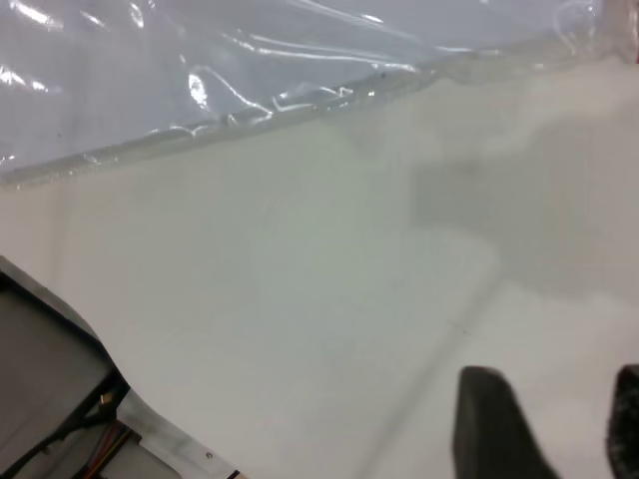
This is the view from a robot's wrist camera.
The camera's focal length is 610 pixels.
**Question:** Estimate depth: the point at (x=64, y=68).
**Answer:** 22.1 centimeters

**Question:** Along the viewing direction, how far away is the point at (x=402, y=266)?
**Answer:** 21.8 centimeters

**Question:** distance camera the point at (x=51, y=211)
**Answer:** 25.4 centimeters

